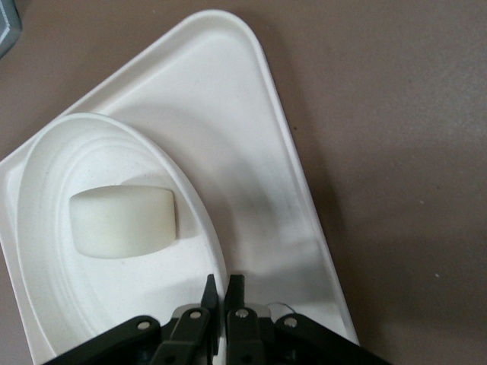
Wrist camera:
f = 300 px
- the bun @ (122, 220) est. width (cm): 4.0
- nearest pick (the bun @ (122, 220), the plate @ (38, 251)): bun
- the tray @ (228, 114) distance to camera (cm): 16.1
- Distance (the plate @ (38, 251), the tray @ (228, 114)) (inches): 7.7
